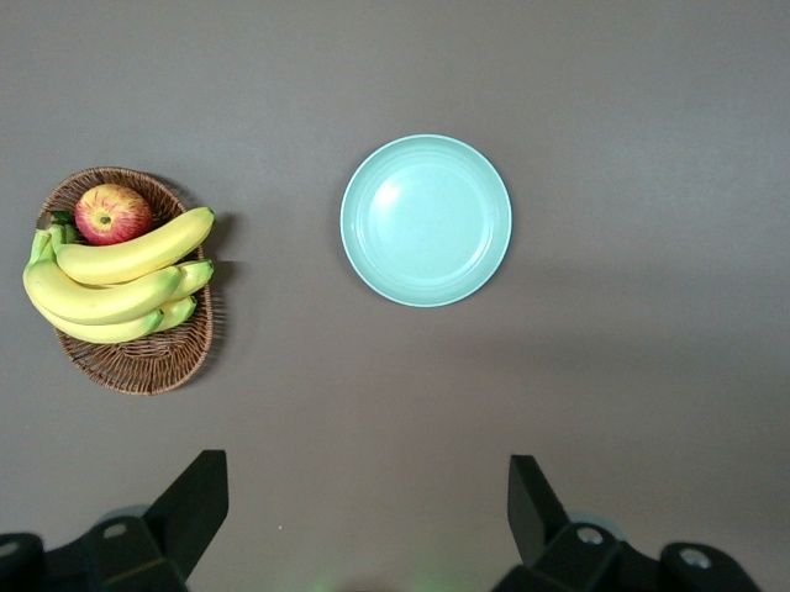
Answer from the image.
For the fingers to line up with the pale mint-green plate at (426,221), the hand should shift 4.3 centimeters to the right.
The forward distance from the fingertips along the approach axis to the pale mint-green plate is 42.2 centimeters.
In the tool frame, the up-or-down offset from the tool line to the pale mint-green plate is 12.2 centimeters up.
